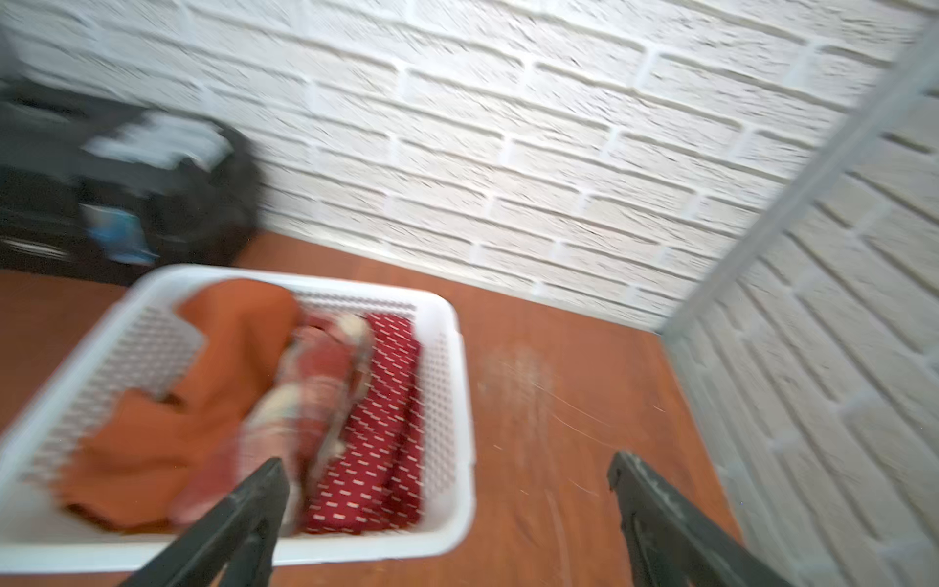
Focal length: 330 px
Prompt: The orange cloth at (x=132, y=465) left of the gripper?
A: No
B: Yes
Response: B

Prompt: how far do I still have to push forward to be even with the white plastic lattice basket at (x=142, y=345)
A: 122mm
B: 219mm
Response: B

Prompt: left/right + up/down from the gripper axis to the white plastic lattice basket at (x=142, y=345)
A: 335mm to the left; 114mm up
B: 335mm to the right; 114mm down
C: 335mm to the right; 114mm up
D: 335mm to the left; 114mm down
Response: D

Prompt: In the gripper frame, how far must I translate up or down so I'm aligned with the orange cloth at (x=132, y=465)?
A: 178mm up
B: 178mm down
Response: B

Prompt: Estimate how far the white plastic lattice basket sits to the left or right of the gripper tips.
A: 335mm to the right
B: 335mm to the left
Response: B

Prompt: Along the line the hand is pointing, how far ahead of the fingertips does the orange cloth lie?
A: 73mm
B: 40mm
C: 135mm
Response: C

